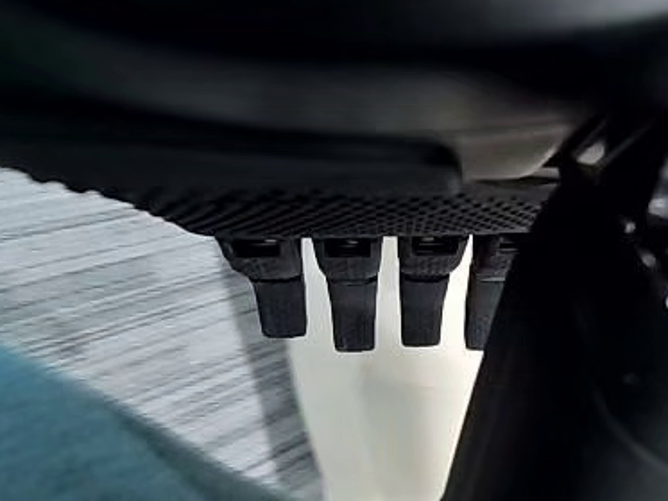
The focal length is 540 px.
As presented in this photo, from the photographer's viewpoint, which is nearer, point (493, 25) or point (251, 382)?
point (493, 25)

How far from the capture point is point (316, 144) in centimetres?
6.4

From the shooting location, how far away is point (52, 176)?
0.238ft

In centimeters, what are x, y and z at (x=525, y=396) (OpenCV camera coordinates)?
(2.4, 1.8, 6.5)

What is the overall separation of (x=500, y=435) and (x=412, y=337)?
0.106m

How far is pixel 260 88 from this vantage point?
58mm

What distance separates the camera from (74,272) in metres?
0.628

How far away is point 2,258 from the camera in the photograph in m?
0.605

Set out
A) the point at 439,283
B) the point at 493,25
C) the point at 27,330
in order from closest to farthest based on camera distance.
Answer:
the point at 493,25 < the point at 439,283 < the point at 27,330

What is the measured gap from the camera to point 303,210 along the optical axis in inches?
3.64

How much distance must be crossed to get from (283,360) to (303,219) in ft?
2.295

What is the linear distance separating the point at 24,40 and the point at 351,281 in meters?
0.114

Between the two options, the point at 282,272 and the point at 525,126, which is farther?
the point at 282,272

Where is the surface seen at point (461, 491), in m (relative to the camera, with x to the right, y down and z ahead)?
(0.019, 0.037, 0.078)

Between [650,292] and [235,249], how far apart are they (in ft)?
0.354

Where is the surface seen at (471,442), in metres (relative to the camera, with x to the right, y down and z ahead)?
(0.020, 0.029, 0.077)

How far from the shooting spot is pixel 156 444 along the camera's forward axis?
0.102 meters

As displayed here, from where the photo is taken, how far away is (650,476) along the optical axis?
52 mm

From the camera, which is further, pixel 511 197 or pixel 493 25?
pixel 511 197

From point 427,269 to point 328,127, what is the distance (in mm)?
92

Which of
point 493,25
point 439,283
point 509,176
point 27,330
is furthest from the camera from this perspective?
point 27,330

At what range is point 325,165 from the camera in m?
0.069

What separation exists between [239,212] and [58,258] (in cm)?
59.2
